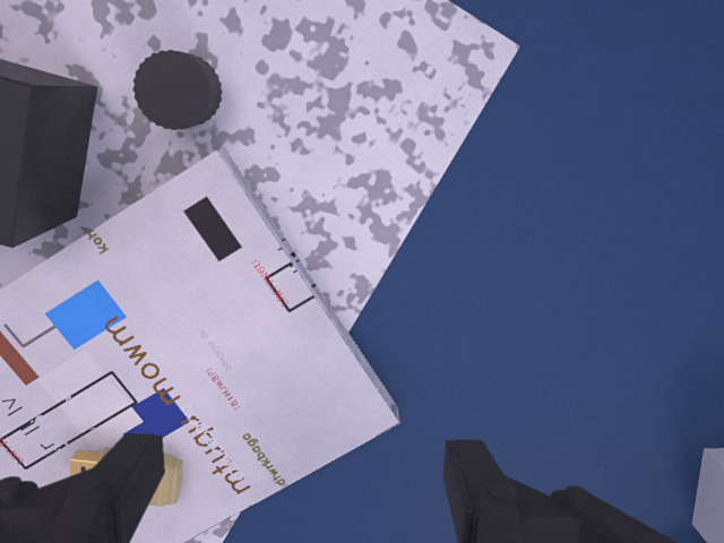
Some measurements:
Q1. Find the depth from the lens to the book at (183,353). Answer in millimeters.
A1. 259

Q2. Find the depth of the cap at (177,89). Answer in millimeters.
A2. 224

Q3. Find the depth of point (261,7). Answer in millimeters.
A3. 238

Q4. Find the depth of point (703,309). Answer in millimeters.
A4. 280

